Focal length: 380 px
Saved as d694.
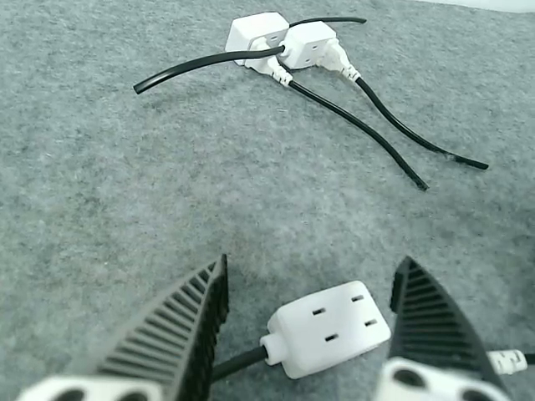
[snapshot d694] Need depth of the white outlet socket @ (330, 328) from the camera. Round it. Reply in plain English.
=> The camera is separated from the white outlet socket @ (330, 328) by 17 centimetres.
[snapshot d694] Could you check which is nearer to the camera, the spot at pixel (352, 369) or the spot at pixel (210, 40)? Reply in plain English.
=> The spot at pixel (352, 369) and the spot at pixel (210, 40) differ in depth, and the closer of them is the spot at pixel (352, 369).
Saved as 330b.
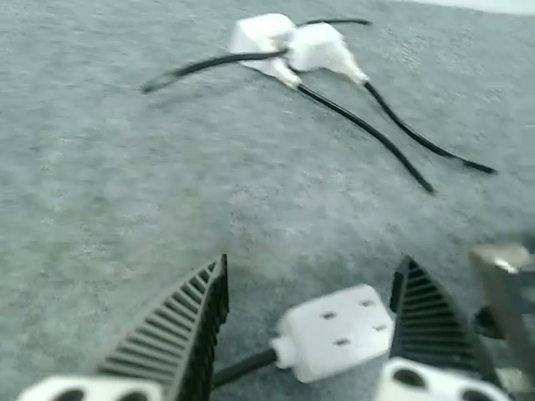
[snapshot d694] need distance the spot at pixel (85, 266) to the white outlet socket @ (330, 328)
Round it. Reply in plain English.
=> The real-world distance between the spot at pixel (85, 266) and the white outlet socket @ (330, 328) is approximately 11 centimetres.
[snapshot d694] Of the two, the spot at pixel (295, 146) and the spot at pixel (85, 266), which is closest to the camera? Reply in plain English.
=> Between the spot at pixel (295, 146) and the spot at pixel (85, 266), the one closer to the camera is the spot at pixel (85, 266).
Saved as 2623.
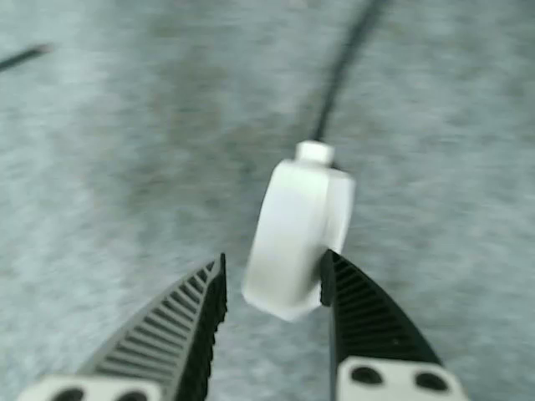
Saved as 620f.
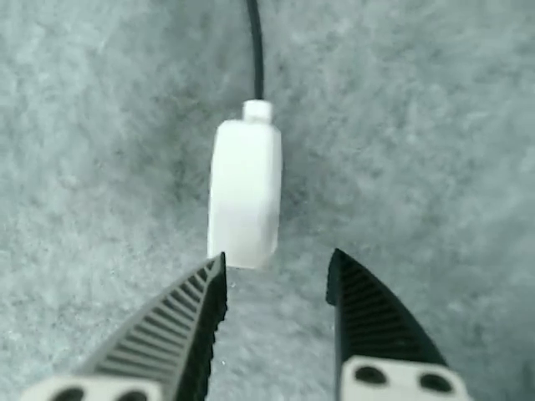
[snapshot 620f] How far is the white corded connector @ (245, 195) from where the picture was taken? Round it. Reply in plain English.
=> The distance between the lens and the white corded connector @ (245, 195) is 14 centimetres.
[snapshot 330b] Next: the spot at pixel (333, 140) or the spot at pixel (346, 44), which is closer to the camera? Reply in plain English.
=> Between the spot at pixel (333, 140) and the spot at pixel (346, 44), the one that comes first in depth is the spot at pixel (333, 140).
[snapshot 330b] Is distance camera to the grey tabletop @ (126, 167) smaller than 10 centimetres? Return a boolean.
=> false
